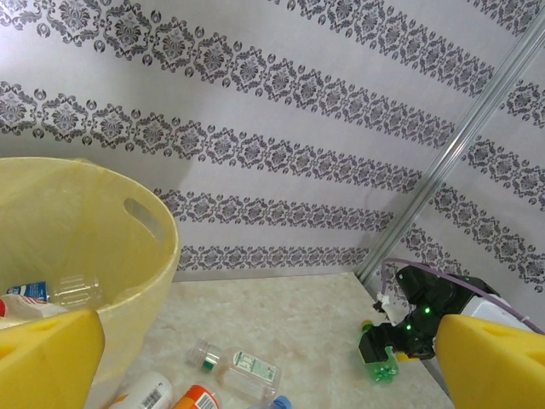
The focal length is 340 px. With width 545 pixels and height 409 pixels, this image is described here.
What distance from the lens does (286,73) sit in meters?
0.551

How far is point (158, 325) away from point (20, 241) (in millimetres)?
284

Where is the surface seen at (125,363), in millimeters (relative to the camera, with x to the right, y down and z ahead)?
(-148, 164, 349)

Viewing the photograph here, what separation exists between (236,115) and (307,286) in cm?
52.4

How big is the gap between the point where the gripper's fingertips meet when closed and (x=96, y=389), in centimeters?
38.9

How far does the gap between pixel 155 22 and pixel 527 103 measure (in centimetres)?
75.5

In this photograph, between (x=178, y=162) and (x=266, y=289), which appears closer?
(x=178, y=162)

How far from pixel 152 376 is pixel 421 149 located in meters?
0.740

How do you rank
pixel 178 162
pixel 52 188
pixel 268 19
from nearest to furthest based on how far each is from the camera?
pixel 52 188 < pixel 268 19 < pixel 178 162

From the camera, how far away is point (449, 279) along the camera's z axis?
56.1cm

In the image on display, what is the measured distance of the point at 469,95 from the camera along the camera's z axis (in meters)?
0.755

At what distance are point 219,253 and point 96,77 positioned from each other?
428 mm

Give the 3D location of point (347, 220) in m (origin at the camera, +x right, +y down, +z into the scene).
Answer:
(0.209, 0.033, 0.864)

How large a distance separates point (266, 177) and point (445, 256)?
0.514m

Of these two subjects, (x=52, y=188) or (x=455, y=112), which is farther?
(x=455, y=112)

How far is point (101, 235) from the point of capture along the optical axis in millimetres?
508

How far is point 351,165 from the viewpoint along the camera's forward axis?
746mm

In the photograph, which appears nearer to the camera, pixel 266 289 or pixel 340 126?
pixel 340 126

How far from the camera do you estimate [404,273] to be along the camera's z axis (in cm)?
66.6

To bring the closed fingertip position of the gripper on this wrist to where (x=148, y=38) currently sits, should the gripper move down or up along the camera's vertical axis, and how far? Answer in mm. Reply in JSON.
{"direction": "up", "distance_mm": 258}

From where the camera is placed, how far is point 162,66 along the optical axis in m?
0.469

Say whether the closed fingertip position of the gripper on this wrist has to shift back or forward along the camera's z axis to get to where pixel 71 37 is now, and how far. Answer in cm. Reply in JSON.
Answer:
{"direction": "forward", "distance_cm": 31.4}

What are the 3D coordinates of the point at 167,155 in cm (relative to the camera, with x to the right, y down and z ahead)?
(-16.5, -8.6, 55.5)

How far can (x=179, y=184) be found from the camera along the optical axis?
59.9cm

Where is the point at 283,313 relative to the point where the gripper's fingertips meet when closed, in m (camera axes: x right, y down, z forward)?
(0.038, 0.216, 0.693)

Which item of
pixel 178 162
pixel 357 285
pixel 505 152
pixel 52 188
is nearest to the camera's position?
pixel 52 188

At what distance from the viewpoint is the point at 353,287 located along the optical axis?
975 mm
